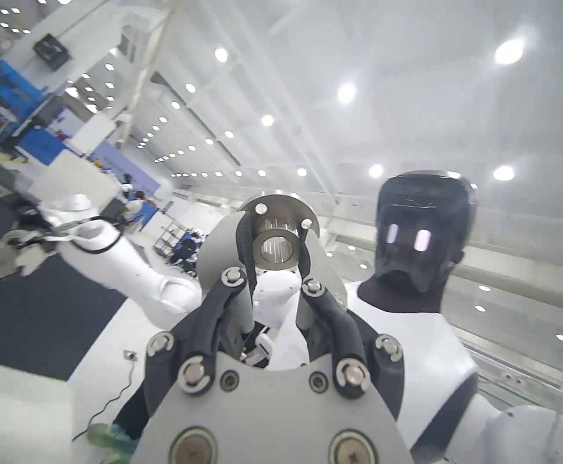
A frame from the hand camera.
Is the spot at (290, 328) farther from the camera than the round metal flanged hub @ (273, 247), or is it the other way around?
spot at (290, 328)
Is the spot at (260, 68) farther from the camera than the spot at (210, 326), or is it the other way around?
spot at (260, 68)
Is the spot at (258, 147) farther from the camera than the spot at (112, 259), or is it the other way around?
spot at (258, 147)
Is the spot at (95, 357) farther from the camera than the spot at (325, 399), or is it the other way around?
spot at (95, 357)
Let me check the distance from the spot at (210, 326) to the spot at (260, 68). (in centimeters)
572.6
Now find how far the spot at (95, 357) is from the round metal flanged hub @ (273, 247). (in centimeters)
211.3
